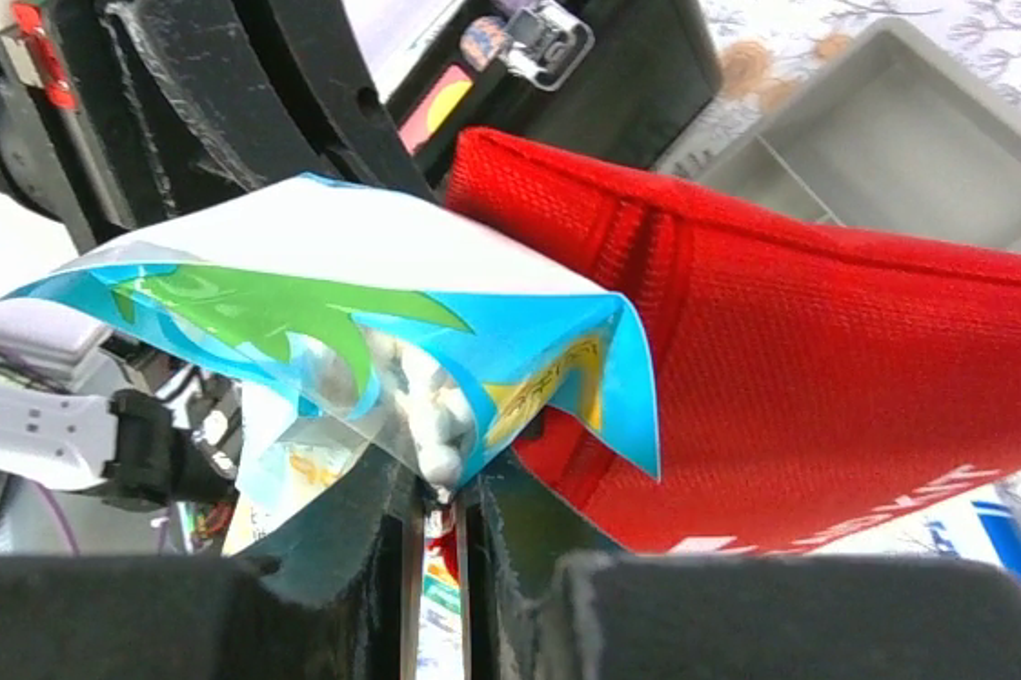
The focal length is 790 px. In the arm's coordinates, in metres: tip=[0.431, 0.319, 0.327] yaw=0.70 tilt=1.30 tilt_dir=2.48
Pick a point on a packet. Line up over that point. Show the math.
Packet: at (323, 290)
Spot straight below the gripper: (441, 418)
Error right in the picture ≈ 0.023 m (as if seen from straight overhead; perspective puts the point's pixel left of the landing spot)
Error up in the picture ≈ 0.004 m
Picture right, in the arm's axes = (cos(yaw), sin(yaw)) = (cos(0.70), sin(0.70)) = (0.765, 0.644)
Picture up, in the arm's axes = (-sin(yaw), cos(yaw)) = (-0.644, 0.765)
Move = error right * picture right + error up * picture up = 0.023 * (0.765, 0.644) + 0.004 * (-0.644, 0.765) = (0.015, 0.018) m
Goal = tip + move = (0.431, 0.319) + (0.015, 0.018) = (0.446, 0.337) m
Distance to move = sqrt(0.015^2 + 0.018^2) = 0.023 m
Lined up already (within 0.02 m)? 0.023 >= 0.02, so no
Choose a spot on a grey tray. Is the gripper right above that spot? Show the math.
Grey tray: at (896, 150)
Spot straight below the gripper: (441, 418)
Error right in the picture ≈ 0.056 m
Error up in the picture ≈ 0.196 m
Picture right, in the arm's axes = (cos(yaw), sin(yaw)) = (cos(0.70), sin(0.70)) = (0.765, 0.644)
Picture up, in the arm's axes = (-sin(yaw), cos(yaw)) = (-0.644, 0.765)
Move = error right * picture right + error up * picture up = 0.056 * (0.765, 0.644) + 0.196 * (-0.644, 0.765) = (-0.083, 0.186) m
Goal = tip + move = (0.431, 0.319) + (-0.083, 0.186) = (0.348, 0.505) m
Distance to move = sqrt((-0.083)^2 + 0.186^2) = 0.204 m
Lined up (within 0.02 m)? 0.204 >= 0.02, so no
